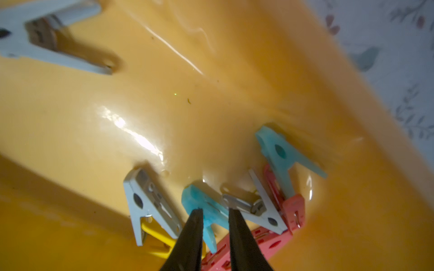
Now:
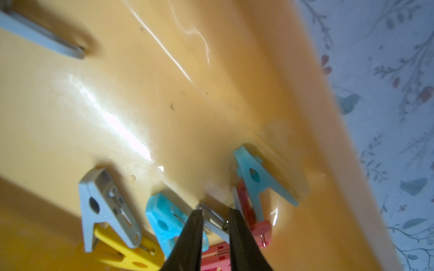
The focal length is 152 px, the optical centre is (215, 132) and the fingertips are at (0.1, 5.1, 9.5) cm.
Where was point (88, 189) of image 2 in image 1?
[131, 187]
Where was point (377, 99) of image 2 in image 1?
[400, 46]
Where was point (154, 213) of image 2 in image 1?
[190, 203]
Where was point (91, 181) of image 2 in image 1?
[132, 179]
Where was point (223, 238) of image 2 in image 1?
[256, 222]
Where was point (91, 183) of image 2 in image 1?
[133, 181]
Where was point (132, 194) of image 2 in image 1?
[168, 189]
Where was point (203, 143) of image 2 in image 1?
[224, 129]
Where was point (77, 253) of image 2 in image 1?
[130, 247]
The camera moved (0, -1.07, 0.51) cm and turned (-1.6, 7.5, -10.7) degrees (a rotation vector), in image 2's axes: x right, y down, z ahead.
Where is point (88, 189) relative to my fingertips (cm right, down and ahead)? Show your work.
Match in image 1: (131, 187)
Lens distortion: small
Without the rotation = (131, 187) rotated by (1.6, -7.5, 10.7) degrees = (94, 167)
Disparity in y = 167 - 189 = -22 px
Pixels from centre = 167 - 132 = 35 px
Depth = (focal length × move down - pixels from centre × move ahead) / disparity = (152 × (-1.07) - 35 × 0.51) / (-22) = (-162.64 - 17.85) / (-22) = -180.49 / (-22) = 8.2 cm
Right of the camera ≈ -6.9 cm
Down from the camera ≈ 2.9 cm
Offset = (right, down, depth) - fingertips = (-6.9, 2.9, 8.2) - (0.1, 5.1, 9.5) = (-7.0, -2.2, -1.3) cm
Would the fingertips close on that exact spot? no
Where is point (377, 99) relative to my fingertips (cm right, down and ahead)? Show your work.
Match in image 1: (400, 46)
Lens distortion: small, but non-square pixels can throw off triangulation
Depth by eye ≈ 10.4 cm
Right of the camera ≈ 11.1 cm
Down from the camera ≈ -2.1 cm
Offset = (right, down, depth) - fingertips = (11.1, -2.1, 10.4) - (0.1, 5.1, 9.5) = (11.0, -7.2, 0.9) cm
Would the fingertips close on that exact spot? no
